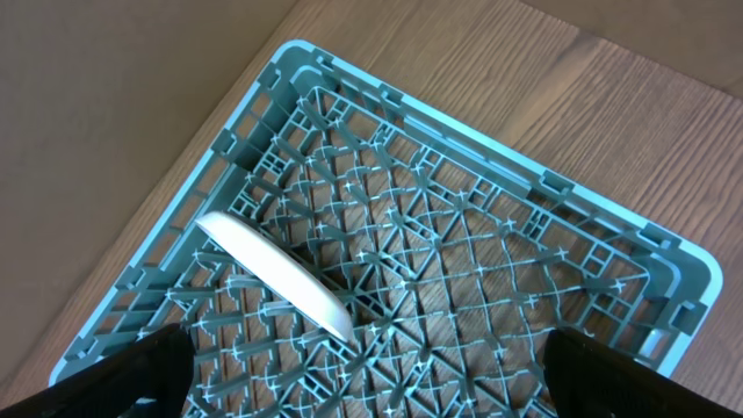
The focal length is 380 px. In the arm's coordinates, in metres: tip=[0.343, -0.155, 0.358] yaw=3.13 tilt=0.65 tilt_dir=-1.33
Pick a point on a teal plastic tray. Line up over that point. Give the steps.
Teal plastic tray: pixel (470, 253)
Spot straight below the gripper: (426, 297)
Offset right in the image: about 0.051 m
Offset up in the image: about 0.051 m
Image right, in the arm's axes = (cos(yaw), sin(yaw)) = (cos(3.13), sin(3.13)) = (-1.000, 0.012)
Image up, in the arm's axes = (-sin(yaw), cos(yaw)) = (-0.012, -1.000)
Move = offset right * image right + offset up * image up = 0.051 * (-1.000, 0.012) + 0.051 * (-0.012, -1.000) = (-0.052, -0.050) m
Goal = tip + move = (0.343, -0.155) + (-0.052, -0.050) = (0.291, -0.205) m
Length of the move = sqrt((-0.052)^2 + (-0.050)^2) = 0.072 m
Lined up before moving (within 0.02 m)? 0.072 >= 0.02, so no
